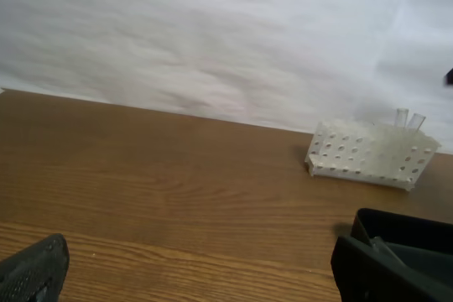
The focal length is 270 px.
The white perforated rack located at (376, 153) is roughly 98 mm across.
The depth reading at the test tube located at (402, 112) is 588 mm.
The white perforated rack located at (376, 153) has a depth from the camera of 448 mm.
